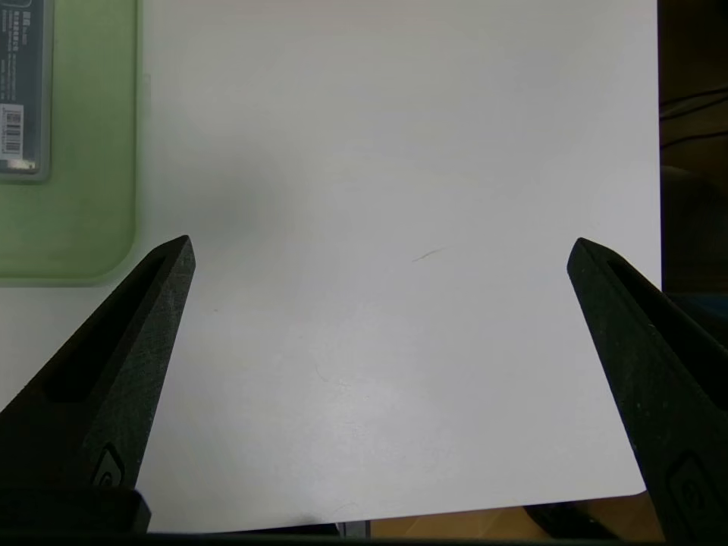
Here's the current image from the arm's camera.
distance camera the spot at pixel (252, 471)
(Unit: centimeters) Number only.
33.0
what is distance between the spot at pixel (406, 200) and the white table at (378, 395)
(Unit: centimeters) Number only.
14.2
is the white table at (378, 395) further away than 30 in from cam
no
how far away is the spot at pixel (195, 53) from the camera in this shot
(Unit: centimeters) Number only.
33.0
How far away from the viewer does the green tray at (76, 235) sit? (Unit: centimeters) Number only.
30.6
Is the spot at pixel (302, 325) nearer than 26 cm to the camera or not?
no
